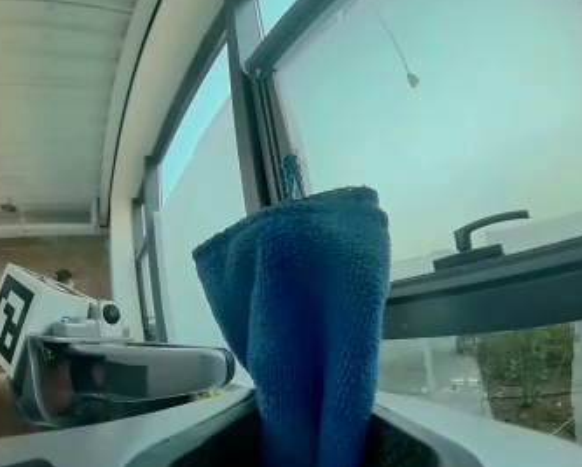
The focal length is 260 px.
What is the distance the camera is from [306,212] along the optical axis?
0.079 metres

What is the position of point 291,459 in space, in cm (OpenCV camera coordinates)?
(-0.1, 7.3, 6.8)

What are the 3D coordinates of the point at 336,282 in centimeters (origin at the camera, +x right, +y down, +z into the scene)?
(1.3, 1.4, 7.3)

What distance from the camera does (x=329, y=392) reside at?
67mm

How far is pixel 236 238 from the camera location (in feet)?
0.297

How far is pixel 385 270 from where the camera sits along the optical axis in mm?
71

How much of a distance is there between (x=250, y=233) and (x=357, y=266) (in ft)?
0.119

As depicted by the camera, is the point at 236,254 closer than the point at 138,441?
No

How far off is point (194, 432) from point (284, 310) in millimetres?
44

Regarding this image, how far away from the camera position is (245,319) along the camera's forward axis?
0.286 ft

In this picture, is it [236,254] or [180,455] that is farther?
[236,254]

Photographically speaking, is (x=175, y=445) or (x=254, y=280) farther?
(x=254, y=280)

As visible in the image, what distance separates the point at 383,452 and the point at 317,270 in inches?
2.38

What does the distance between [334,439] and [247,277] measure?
59 millimetres

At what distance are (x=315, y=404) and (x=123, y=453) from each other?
54 millimetres

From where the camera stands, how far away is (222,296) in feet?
0.307

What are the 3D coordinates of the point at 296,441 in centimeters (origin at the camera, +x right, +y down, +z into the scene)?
(0.1, 6.5, 6.8)

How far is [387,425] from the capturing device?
60mm

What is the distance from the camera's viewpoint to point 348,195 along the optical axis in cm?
8.2

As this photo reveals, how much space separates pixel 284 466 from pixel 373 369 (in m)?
0.047

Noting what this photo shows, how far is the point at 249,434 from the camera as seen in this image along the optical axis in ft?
0.237
